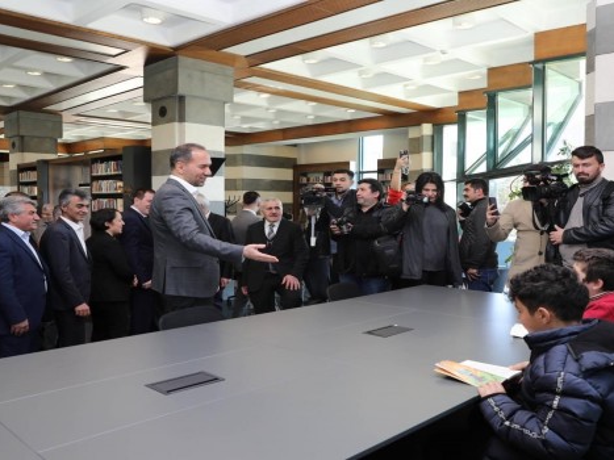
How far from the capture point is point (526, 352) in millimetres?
2268

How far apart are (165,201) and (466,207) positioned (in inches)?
121

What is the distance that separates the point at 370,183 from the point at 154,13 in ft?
10.3

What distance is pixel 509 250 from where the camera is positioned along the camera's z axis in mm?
7205

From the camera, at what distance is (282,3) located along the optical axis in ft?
17.2

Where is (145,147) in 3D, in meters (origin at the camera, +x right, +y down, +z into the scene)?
(-2.31, -1.18, 7.89)

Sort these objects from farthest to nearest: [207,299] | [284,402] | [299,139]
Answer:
1. [299,139]
2. [207,299]
3. [284,402]

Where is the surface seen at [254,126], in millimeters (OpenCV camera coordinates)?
(-1354, -2682, 14154)

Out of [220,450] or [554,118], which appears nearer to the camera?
[220,450]

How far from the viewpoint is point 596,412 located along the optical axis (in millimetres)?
1462

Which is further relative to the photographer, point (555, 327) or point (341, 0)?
point (341, 0)

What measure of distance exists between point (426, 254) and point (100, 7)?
3975 millimetres

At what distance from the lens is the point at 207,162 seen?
3.16 meters

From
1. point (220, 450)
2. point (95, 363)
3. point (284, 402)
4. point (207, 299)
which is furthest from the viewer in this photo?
point (207, 299)

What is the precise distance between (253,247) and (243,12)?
3.65 metres

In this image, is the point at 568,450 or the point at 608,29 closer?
the point at 568,450

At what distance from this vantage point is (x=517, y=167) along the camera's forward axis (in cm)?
821

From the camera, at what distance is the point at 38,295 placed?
3.37 m

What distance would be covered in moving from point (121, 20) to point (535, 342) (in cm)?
583

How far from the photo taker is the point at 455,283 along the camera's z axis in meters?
4.49

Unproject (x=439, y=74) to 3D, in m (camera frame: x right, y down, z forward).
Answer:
(2.07, -2.43, 8.34)

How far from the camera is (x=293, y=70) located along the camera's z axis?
809 cm

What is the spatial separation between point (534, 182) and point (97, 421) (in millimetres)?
3213
